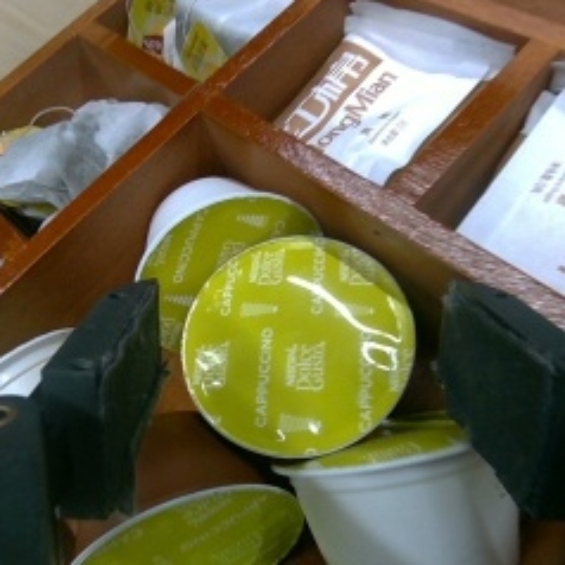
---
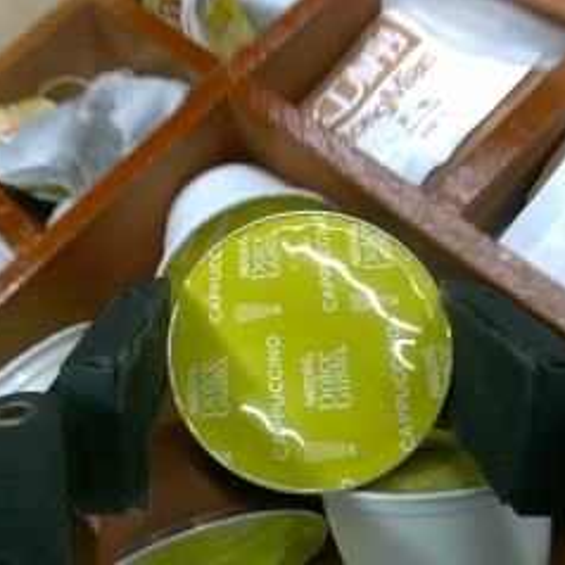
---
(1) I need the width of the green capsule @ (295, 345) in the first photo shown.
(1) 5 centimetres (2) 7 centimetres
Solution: 1
